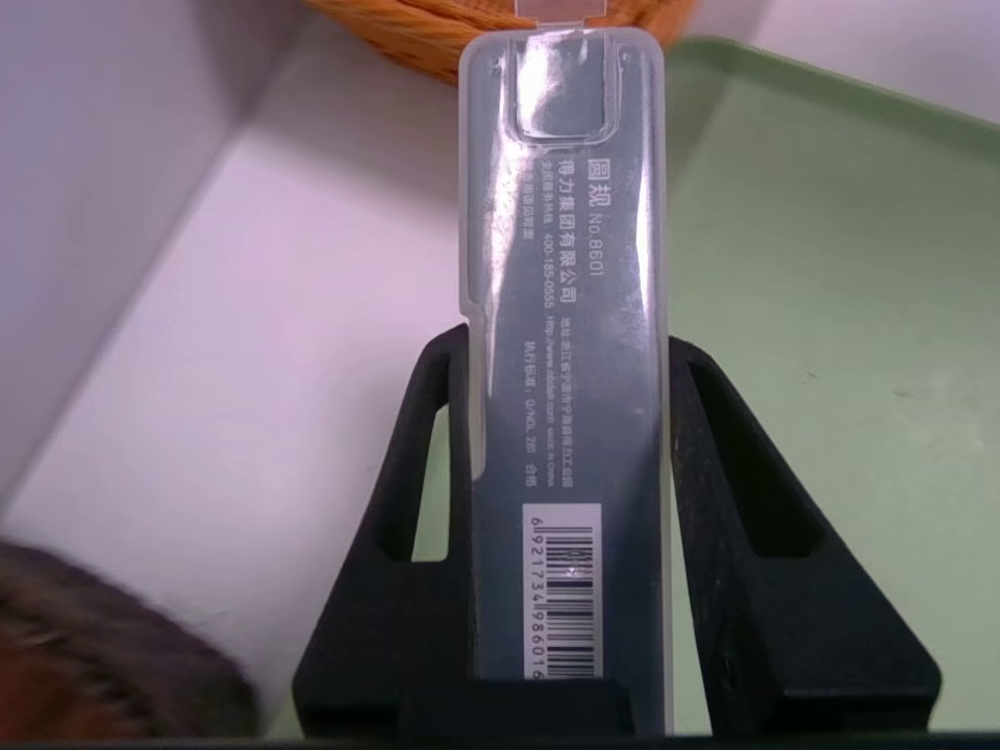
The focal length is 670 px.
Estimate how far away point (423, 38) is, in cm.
22.8
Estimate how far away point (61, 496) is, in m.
0.307
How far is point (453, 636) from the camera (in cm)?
9.4
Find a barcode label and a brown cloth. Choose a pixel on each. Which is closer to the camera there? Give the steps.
Barcode label: pixel (560, 524), depth ~ 14.9 cm
Brown cloth: pixel (55, 642), depth ~ 17.5 cm
Comparison: 14.9 < 17.5
Answer: barcode label
